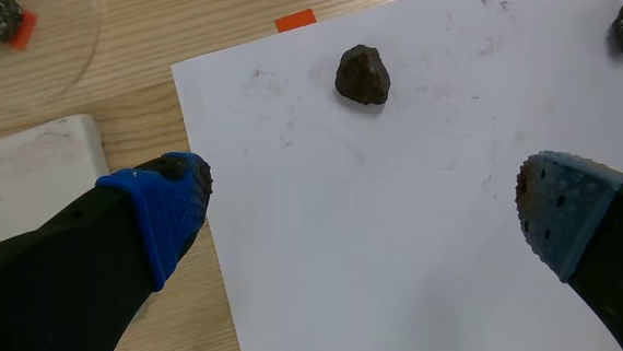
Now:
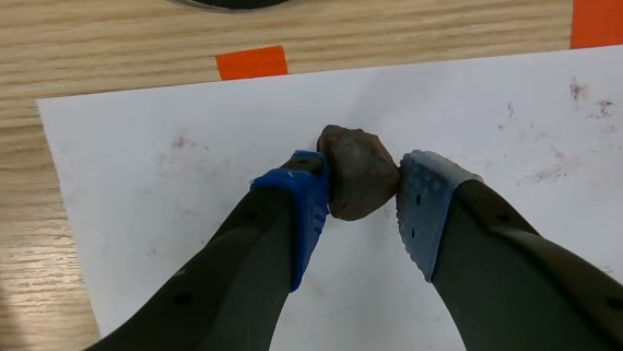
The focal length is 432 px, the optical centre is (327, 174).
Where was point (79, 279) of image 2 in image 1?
hidden
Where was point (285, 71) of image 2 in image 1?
[315, 21]
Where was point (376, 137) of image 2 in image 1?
[375, 49]
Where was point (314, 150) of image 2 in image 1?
[338, 63]
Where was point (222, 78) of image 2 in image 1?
[279, 31]
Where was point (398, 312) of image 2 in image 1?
[418, 167]
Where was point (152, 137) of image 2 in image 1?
[240, 74]
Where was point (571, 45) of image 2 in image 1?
out of view
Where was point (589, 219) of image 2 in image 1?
[524, 74]
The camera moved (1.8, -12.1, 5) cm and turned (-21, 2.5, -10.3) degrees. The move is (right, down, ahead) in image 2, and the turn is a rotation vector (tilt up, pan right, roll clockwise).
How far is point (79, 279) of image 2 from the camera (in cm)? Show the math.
Same point in image 1: hidden, so can't triangulate
Depth by eye ≈ 14.9 cm
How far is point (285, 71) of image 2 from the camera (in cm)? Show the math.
Same point in image 1: (315, 21)
Lens distortion: small
Without the rotation = (315, 21) rotated by (21, -2.5, 10.3) degrees = (342, -196)
Shift in y = -196 − 71 = -267 px
Pixels from centre = -196 − 174 = -370 px
Depth = (focal length × move down − pixels from centre × move ahead) / shift = (432 × (-12.1) − (-370) × 5) / (-267) = (-5227.2 − (-1850)) / (-267) = -3377.2 / (-267) = 12.6 cm
